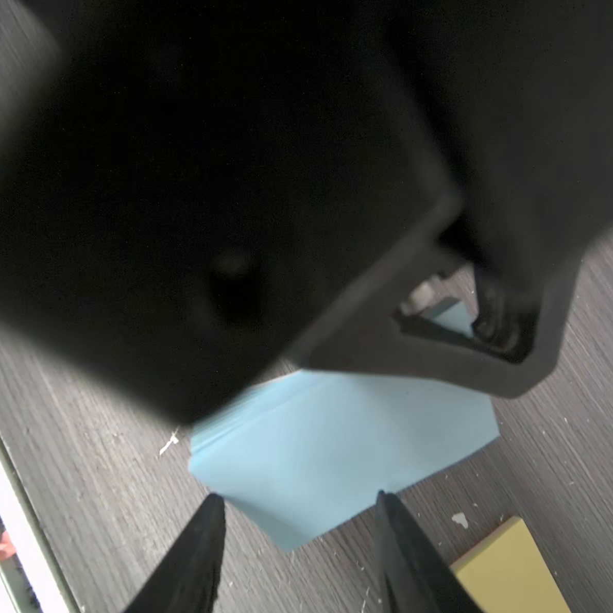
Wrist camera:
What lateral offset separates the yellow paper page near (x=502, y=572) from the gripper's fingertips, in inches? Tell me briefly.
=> About 4.3 inches to the right.
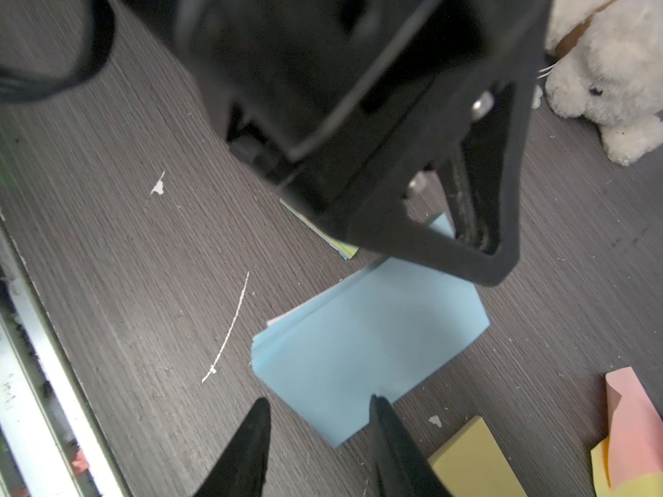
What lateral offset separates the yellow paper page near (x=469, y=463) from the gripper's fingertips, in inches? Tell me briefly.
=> About 4.1 inches to the right.
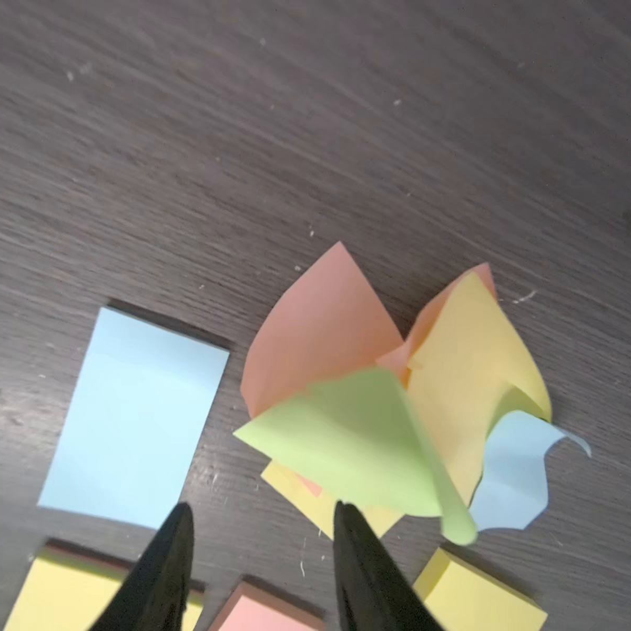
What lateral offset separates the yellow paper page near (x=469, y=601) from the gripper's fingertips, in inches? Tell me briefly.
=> About 4.0 inches to the right.
